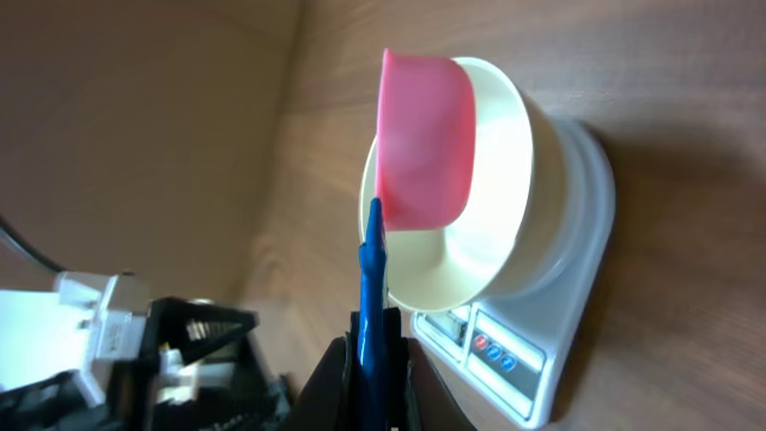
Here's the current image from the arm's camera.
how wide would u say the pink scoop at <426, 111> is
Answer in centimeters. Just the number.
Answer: 3.4
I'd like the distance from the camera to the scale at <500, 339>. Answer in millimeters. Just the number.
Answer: 290
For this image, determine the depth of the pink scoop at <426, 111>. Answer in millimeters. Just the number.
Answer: 134
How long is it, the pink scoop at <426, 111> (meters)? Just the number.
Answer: 0.062
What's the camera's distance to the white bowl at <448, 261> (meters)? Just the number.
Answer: 0.316
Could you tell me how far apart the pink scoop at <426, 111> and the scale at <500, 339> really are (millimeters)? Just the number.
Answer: 216
